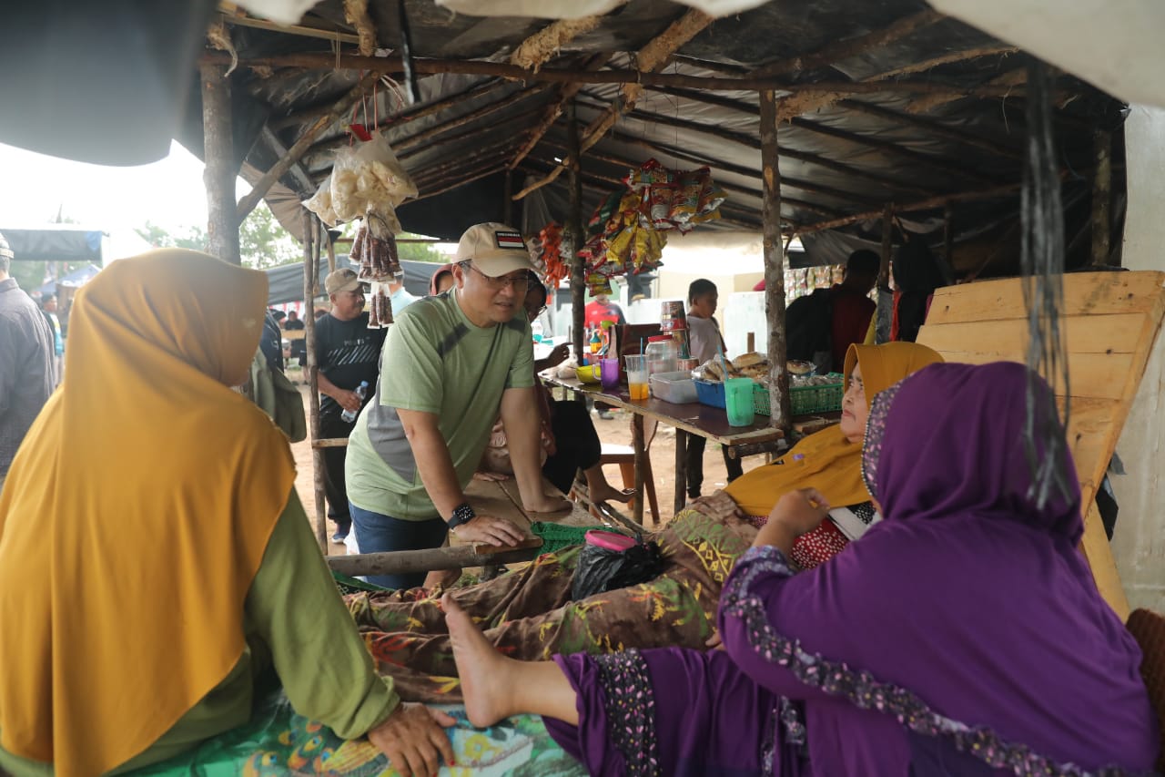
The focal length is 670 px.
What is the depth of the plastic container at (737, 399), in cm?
349.4
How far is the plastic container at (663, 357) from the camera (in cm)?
462.5
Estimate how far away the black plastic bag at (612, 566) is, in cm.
214.3
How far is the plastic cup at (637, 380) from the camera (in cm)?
438.7
